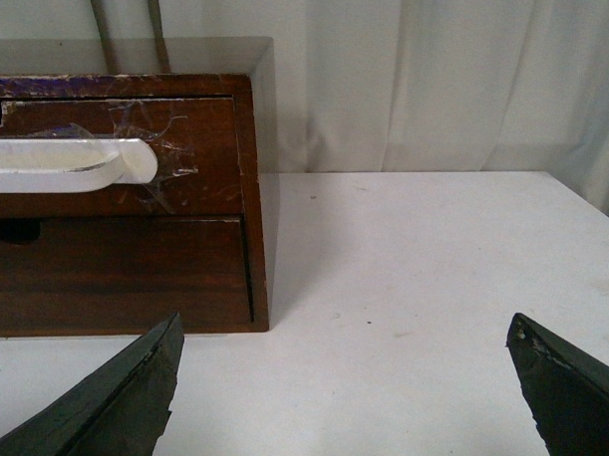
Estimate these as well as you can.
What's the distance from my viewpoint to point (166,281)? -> 12 in
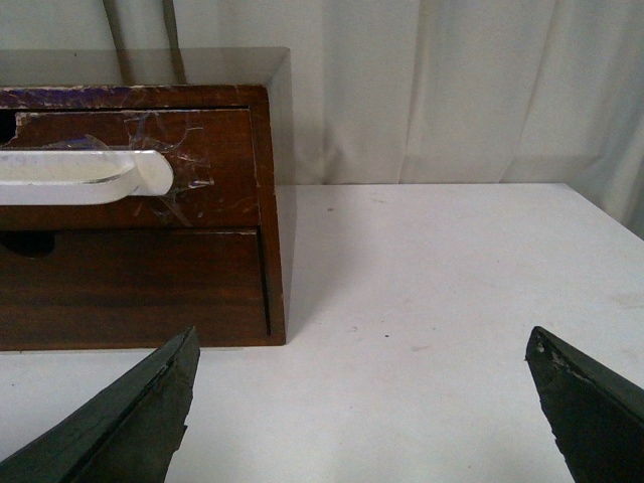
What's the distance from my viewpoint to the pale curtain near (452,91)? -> 22 in
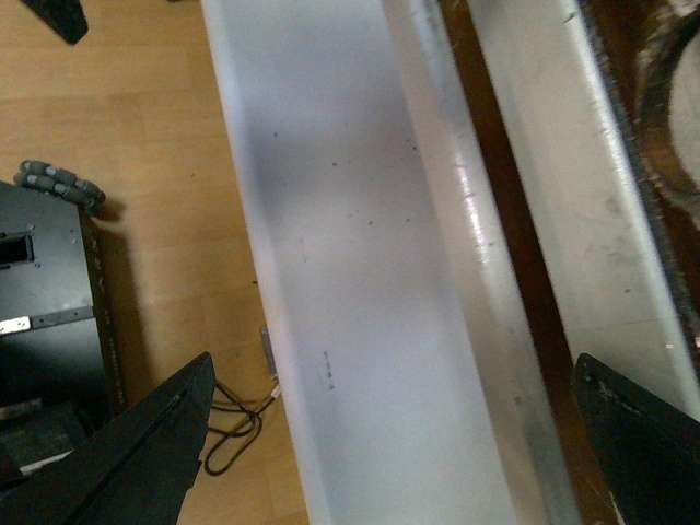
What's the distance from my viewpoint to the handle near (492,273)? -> 5 in
